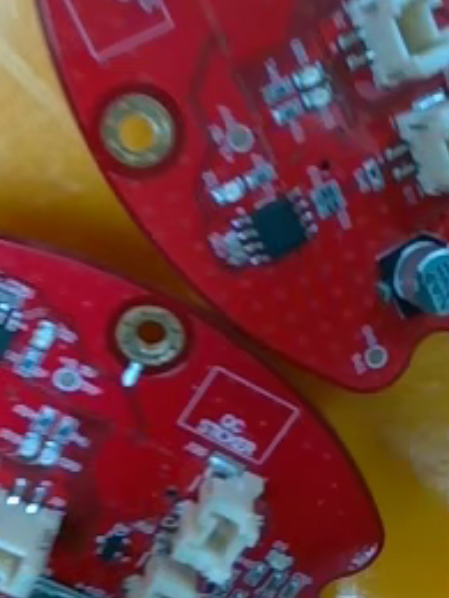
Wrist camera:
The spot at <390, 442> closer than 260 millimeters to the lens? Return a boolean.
true

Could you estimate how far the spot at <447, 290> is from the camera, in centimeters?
8.4

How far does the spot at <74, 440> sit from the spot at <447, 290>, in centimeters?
3.9

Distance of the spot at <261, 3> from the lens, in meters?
0.078

